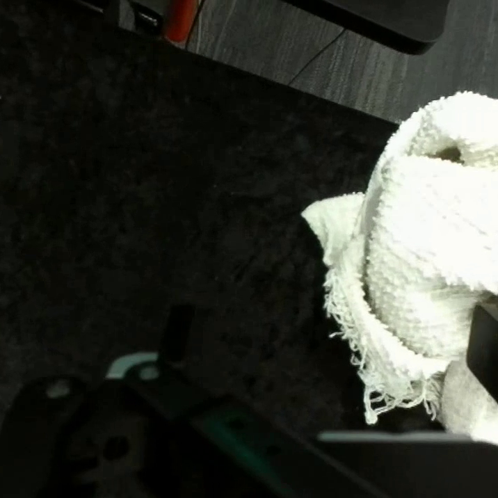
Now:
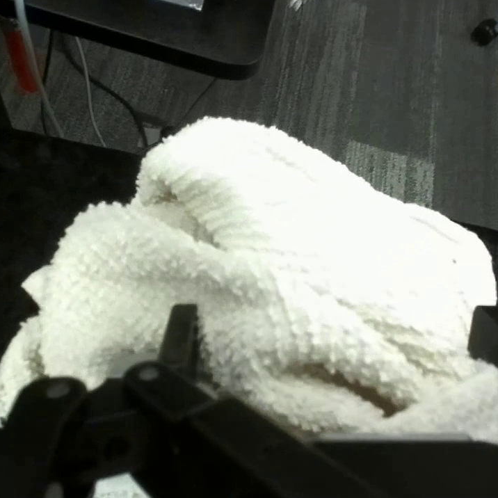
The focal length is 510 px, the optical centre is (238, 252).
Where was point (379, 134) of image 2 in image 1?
hidden
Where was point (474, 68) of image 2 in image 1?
out of view
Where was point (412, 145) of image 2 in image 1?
hidden
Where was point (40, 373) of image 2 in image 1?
[364, 281]
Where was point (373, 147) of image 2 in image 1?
hidden
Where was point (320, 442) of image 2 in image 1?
on the gripper
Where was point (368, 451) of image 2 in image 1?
on the gripper
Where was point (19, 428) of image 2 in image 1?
on the gripper
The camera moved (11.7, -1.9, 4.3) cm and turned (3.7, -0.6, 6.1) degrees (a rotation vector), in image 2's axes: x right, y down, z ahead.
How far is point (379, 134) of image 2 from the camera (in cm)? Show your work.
Match in image 1: hidden, so can't triangulate
Depth ≈ 150.6 cm
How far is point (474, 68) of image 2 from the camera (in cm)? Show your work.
Match in image 1: out of view, so can't triangulate
Depth ≈ 169.0 cm
